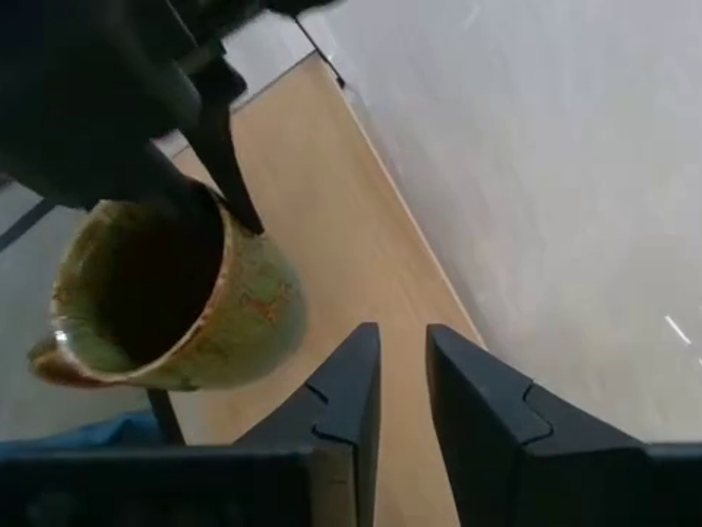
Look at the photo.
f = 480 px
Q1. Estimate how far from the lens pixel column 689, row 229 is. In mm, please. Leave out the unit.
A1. 278

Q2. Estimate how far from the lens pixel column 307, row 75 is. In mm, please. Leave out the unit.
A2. 349

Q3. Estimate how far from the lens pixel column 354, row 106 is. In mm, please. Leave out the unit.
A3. 380

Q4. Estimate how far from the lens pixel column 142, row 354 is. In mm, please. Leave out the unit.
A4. 240

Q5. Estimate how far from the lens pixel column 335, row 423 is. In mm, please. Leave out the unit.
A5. 62

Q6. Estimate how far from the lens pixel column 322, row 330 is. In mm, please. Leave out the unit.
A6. 313

